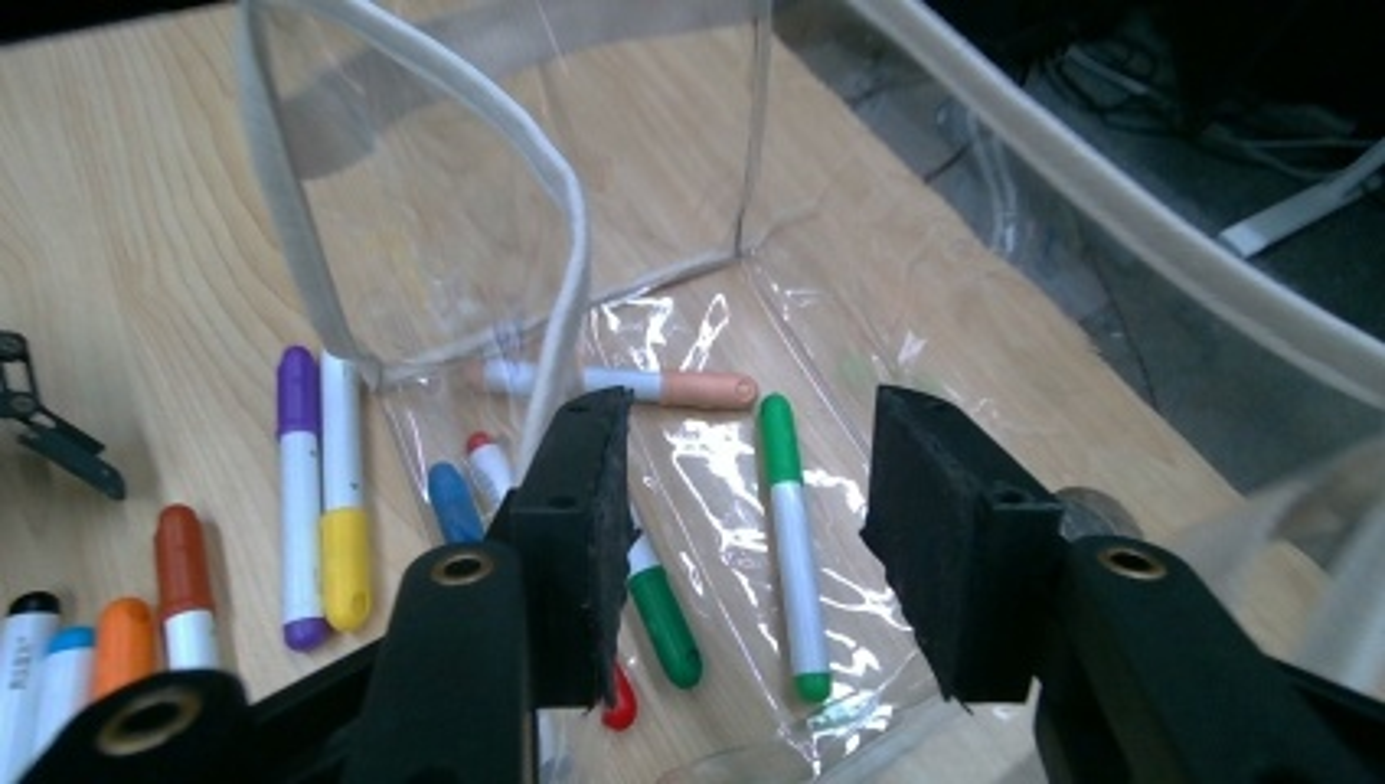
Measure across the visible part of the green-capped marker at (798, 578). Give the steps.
Real size ≈ 13.1 cm
Edge pixels: (773, 397), (815, 701)
Size in pixels = sqrt((815 - 773)^2 + (701 - 397)^2) = 307 px
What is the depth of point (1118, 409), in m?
0.369
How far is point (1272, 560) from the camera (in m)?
0.334
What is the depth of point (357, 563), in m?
0.274
